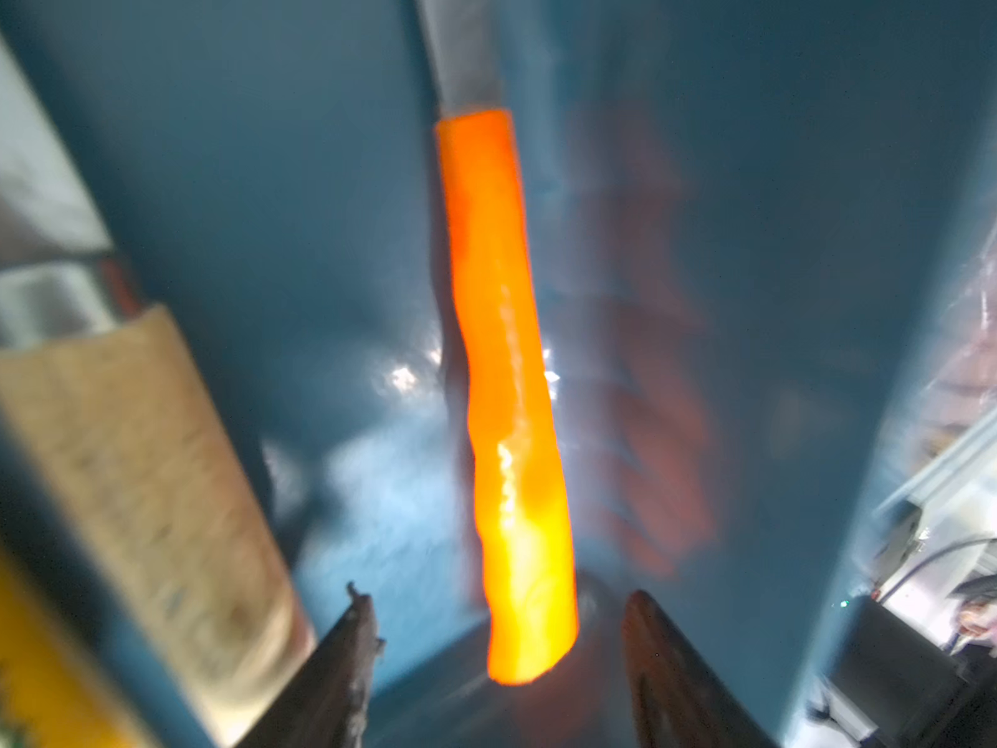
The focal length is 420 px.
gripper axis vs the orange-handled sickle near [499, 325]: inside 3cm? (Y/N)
N.

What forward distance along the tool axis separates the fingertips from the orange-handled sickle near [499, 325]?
2.1cm.

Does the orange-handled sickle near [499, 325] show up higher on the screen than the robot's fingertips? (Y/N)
Y.

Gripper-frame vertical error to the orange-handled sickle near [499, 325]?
Up: 5.6cm.

